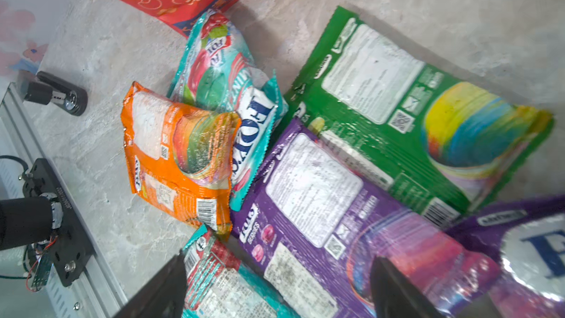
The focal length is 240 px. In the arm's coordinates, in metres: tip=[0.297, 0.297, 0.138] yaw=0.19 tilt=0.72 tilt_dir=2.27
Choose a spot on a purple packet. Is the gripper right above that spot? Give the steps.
Purple packet: at (318, 201)
Where the gripper would land: (323, 224)
Offset right in the picture ≈ -0.003 m
Offset up in the picture ≈ 0.015 m
Picture right, in the arm's axes = (cos(yaw), sin(yaw)) = (cos(0.19), sin(0.19)) = (0.982, 0.189)
Picture up, in the arm's axes = (-sin(yaw), cos(yaw)) = (-0.189, 0.982)
Move = offset right * picture right + offset up * picture up = -0.003 * (0.982, 0.189) + 0.015 * (-0.189, 0.982) = (-0.006, 0.014) m
New position = tip + move = (0.297, 0.297) + (-0.006, 0.014) = (0.291, 0.311) m
Distance to move = sqrt((-0.006)^2 + 0.014^2) = 0.015 m
Lined up (within 0.02 m)? 0.015 < 0.02, so yes
